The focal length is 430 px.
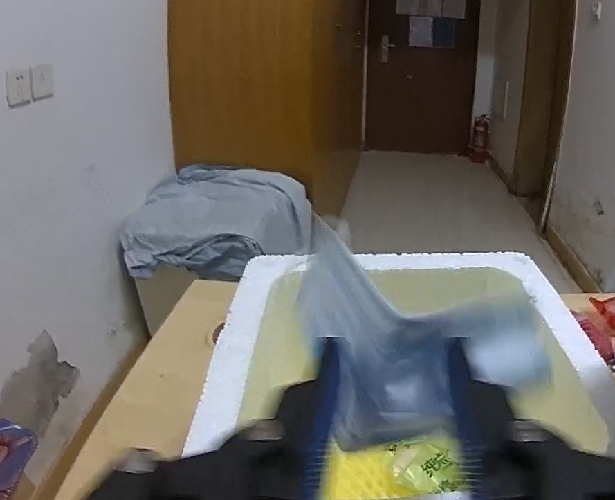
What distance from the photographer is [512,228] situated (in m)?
2.389

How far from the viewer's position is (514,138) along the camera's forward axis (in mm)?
2819

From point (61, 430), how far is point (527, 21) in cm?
334.5

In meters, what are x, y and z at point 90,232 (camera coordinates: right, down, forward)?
(-0.680, -0.049, 1.200)

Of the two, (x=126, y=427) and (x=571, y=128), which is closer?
(x=126, y=427)

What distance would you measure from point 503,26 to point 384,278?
374.5 centimetres

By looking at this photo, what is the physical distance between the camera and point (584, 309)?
430 mm

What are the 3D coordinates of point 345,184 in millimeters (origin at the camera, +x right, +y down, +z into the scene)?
(242, -422, 2733)

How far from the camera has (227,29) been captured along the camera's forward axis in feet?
4.701

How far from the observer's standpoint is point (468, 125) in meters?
3.744

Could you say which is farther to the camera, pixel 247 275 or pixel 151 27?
pixel 151 27

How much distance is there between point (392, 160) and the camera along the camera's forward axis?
374.1 cm

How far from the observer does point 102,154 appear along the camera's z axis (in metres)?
1.222

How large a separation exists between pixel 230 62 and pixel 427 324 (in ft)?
5.195

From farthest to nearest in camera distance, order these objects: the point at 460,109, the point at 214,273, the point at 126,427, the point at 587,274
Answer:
the point at 460,109 > the point at 587,274 > the point at 214,273 > the point at 126,427

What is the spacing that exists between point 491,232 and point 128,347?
6.666 ft

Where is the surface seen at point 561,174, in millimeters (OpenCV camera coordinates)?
(1382, -422, 2020)

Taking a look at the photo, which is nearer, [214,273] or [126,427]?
[126,427]

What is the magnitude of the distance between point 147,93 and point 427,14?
9.887 ft

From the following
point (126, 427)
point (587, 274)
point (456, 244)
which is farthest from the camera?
point (456, 244)

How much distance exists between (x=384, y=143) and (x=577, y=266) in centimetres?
255.8

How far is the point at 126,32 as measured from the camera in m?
1.216

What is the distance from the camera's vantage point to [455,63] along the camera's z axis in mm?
3520
